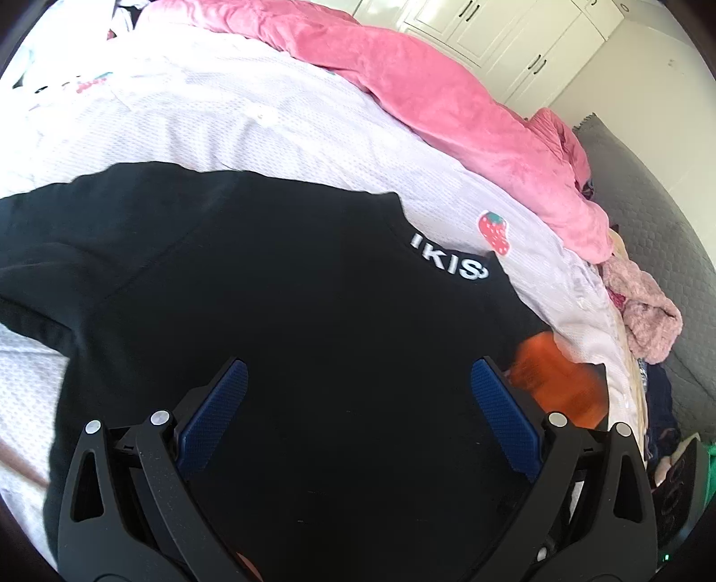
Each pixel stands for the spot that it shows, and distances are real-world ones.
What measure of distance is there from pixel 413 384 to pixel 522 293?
0.21m

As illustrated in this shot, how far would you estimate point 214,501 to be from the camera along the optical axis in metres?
0.08

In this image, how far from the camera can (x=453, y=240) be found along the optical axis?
27.2cm

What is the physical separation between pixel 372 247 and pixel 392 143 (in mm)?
197

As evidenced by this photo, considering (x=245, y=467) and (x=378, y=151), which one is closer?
(x=245, y=467)

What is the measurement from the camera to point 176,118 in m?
0.18

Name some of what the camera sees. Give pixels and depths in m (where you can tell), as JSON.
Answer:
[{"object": "pale sheet", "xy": [233, 117], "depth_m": 0.215}, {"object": "grey mat", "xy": [662, 215]}, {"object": "pink blanket", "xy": [447, 103], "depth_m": 0.354}, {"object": "black garment", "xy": [278, 286], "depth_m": 0.148}]

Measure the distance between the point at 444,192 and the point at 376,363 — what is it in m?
0.24

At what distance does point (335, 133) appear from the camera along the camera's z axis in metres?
0.28

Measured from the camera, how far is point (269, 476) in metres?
0.10

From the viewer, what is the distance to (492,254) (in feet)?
0.88

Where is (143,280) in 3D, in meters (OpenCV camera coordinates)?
(-0.108, -0.002, 0.109)

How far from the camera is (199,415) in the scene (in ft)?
0.23

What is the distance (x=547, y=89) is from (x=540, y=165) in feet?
8.52

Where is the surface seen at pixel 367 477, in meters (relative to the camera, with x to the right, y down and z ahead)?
(0.005, 0.101, 0.120)

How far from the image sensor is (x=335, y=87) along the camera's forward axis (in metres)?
0.33

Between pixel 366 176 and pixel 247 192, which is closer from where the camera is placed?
pixel 247 192

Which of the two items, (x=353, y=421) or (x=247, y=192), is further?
(x=247, y=192)
